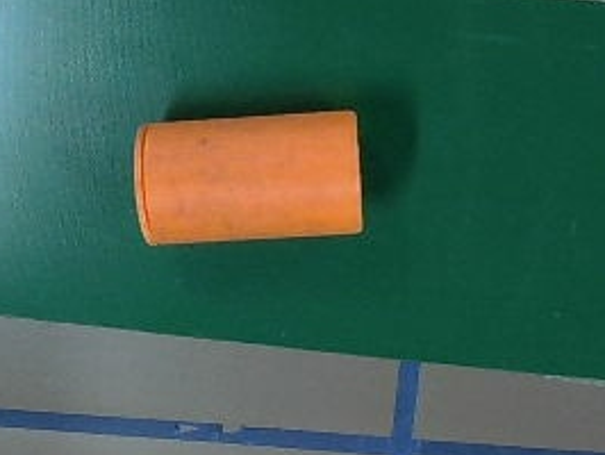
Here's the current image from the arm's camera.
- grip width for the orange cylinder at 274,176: 0.04m.
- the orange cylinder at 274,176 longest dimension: 0.08m.
